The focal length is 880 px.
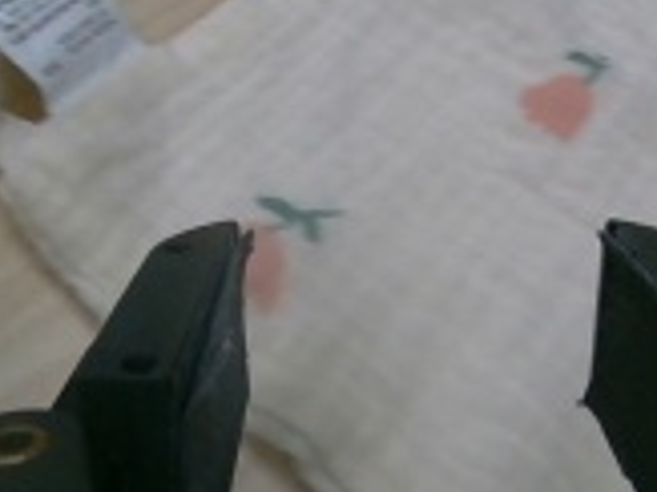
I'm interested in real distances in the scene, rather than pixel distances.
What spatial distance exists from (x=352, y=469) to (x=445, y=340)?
1.20 inches

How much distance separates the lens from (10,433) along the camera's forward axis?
71mm

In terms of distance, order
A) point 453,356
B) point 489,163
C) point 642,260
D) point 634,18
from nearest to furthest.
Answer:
point 642,260 → point 453,356 → point 489,163 → point 634,18

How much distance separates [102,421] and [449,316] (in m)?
0.100

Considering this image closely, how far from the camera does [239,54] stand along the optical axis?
0.606ft

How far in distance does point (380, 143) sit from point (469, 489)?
0.071m

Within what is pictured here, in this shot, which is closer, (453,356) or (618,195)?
(453,356)

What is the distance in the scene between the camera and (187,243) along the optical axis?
9.8cm

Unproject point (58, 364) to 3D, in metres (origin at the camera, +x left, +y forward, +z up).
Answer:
(0.045, 0.146, -0.020)

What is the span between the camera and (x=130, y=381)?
0.073 meters

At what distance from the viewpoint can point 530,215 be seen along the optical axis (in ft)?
0.589

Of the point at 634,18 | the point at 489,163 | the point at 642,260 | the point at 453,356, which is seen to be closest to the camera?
the point at 642,260

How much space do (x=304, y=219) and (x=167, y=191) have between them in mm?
26

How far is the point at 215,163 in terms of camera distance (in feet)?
0.560

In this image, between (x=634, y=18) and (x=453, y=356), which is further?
(x=634, y=18)

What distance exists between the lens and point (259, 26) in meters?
0.189

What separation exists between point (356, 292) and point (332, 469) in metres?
0.034

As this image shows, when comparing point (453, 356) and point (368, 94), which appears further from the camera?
point (368, 94)

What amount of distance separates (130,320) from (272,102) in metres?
0.104

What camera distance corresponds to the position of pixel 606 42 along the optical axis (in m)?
0.208

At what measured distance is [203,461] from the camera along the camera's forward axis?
0.264ft

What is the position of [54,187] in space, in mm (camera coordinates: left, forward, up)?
(50, 162, 11)

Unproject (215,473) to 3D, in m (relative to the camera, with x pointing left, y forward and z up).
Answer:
(0.011, 0.085, -0.022)
